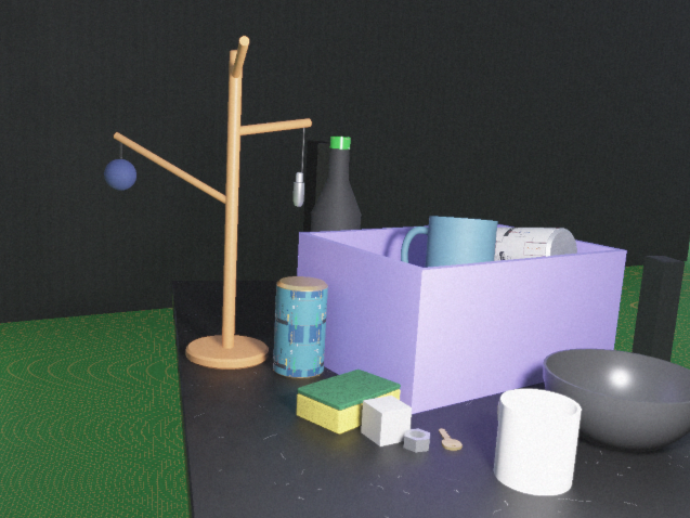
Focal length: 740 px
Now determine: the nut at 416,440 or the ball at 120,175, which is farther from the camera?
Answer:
the ball
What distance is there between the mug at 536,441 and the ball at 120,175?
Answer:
roughly 0.64 metres
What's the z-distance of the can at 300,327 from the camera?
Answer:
roughly 0.93 metres
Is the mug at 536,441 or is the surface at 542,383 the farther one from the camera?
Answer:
the surface at 542,383
